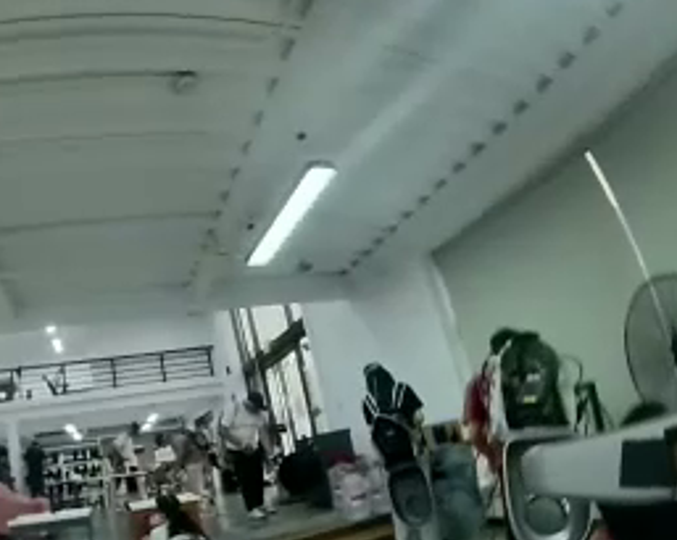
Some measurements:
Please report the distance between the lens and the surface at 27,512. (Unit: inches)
~92.8 inches

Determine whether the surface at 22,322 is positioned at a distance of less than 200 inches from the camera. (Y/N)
Y

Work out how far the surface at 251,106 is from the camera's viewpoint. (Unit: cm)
~225.4 centimeters

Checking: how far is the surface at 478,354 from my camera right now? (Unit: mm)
~3836 millimeters

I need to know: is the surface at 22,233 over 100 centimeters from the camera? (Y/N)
Y

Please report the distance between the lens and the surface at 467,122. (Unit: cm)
~311.5 centimeters

